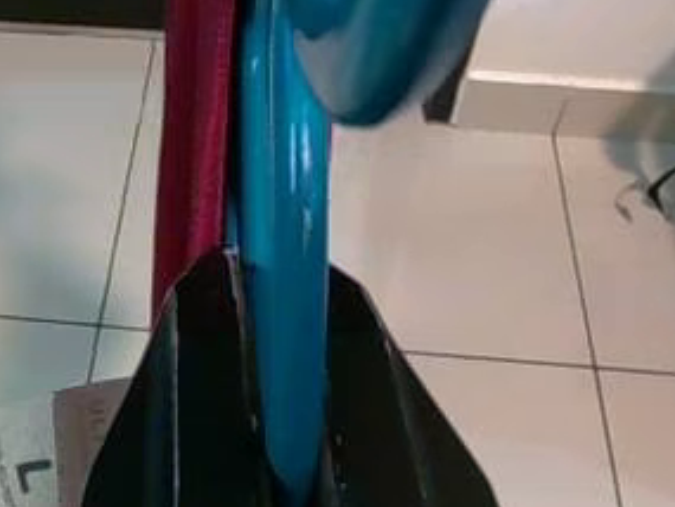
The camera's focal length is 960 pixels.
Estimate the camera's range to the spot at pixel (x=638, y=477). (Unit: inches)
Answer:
Roughly 41.8 inches from the viewpoint.
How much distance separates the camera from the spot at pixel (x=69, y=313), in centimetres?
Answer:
104.5 centimetres, roughly.
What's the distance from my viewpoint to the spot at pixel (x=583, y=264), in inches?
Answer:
The depth is 47.1 inches.
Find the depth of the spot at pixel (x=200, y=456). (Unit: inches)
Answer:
Maybe 2.8 inches.
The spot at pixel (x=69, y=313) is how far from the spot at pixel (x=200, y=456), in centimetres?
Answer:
It comes to 101.7 centimetres.
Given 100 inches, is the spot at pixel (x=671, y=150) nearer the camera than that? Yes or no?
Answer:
Yes
